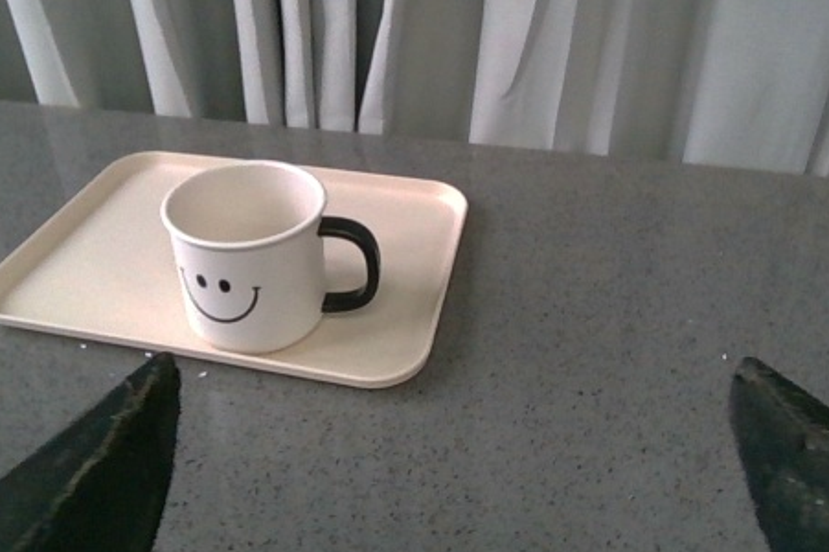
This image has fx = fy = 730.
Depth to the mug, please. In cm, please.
Approximately 47.5 centimetres.

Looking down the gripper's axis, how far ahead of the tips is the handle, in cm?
Around 29.0 centimetres to go.

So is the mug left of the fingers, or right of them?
My answer: left.

